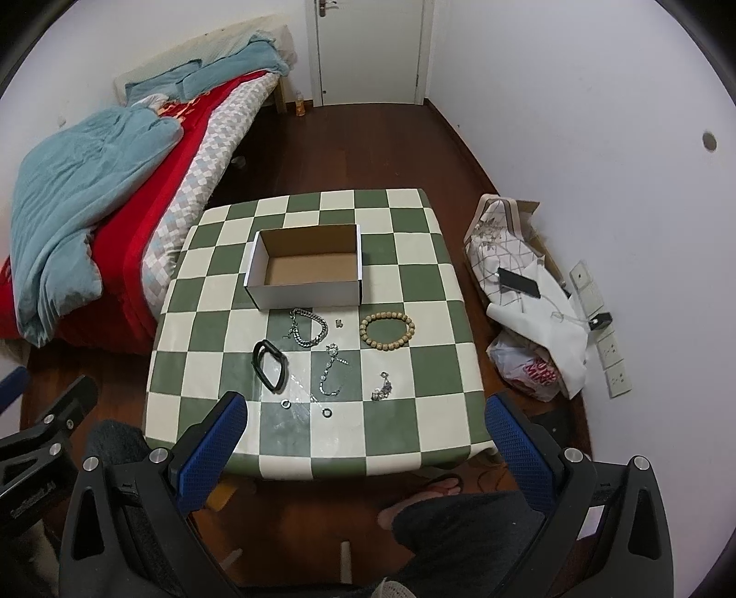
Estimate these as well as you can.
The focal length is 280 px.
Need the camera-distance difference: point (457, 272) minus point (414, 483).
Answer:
about 36.7 cm
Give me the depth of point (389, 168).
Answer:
about 140.4 cm
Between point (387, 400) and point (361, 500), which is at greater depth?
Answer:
point (361, 500)
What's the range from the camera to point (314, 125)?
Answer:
about 170.1 cm
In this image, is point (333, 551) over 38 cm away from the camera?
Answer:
yes
